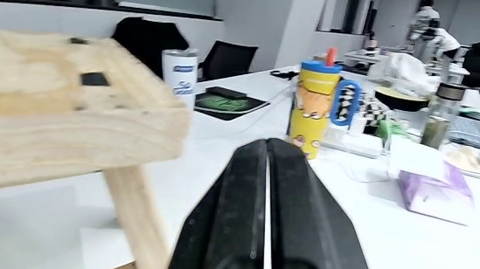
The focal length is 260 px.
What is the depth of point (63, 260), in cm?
29.4
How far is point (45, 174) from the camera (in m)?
0.100
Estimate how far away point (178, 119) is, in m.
0.115
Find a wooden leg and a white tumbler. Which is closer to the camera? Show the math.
Wooden leg: pixel (132, 198), depth: about 15.3 cm
White tumbler: pixel (179, 63), depth: about 67.7 cm
Comparison: 15.3 < 67.7
Closer: wooden leg
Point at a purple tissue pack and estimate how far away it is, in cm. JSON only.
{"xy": [447, 199], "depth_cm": 44.1}
